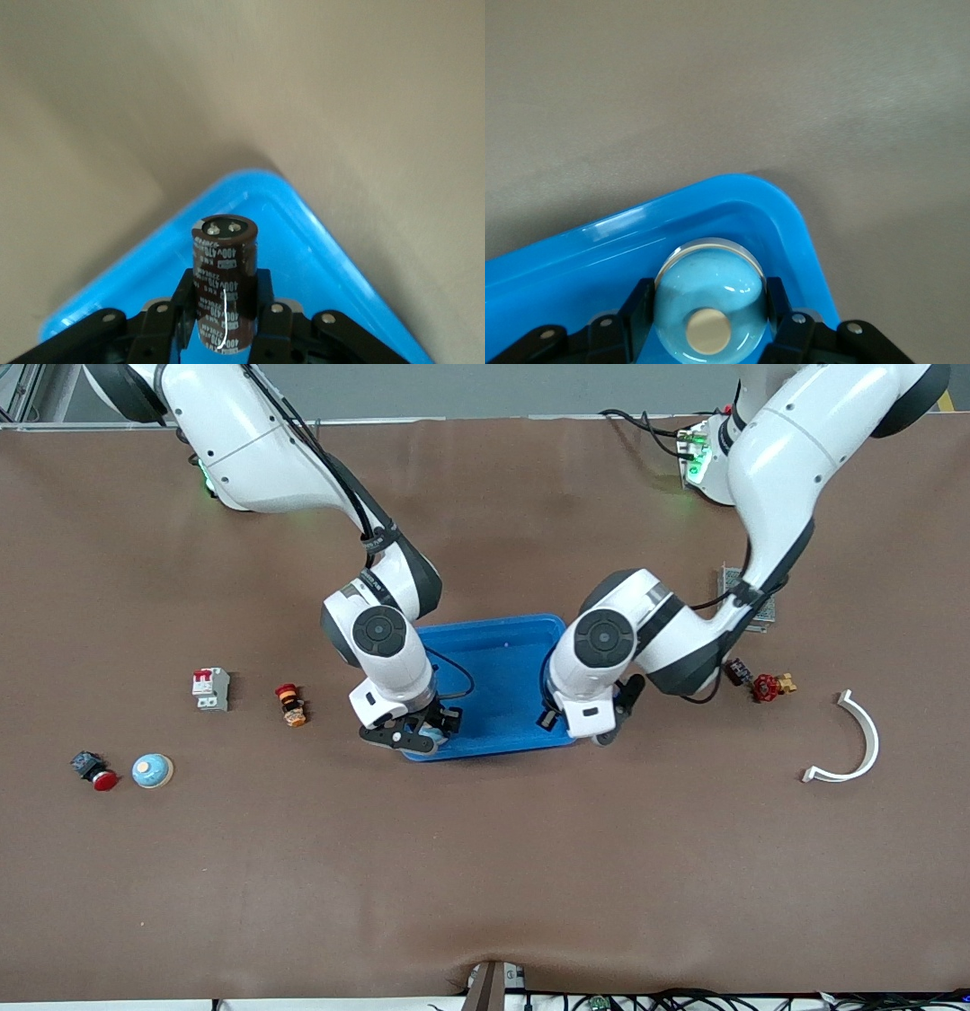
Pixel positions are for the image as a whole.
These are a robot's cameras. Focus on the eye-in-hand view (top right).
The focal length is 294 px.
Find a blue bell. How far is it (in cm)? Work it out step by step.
Pixel: (708, 303)
Endpoints: (654, 300), (765, 300)
Span in the image = 765 - 654 = 111 px
Actual span ≈ 5.4 cm
Distance from the camera = focal length · actual span / span in the image = 294 · 5.4 / 111 = 14.3 cm
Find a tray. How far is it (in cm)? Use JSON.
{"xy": [780, 205], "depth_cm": 14.5}
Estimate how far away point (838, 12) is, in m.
0.167
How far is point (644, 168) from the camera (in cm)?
18.2
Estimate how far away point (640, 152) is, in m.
0.181
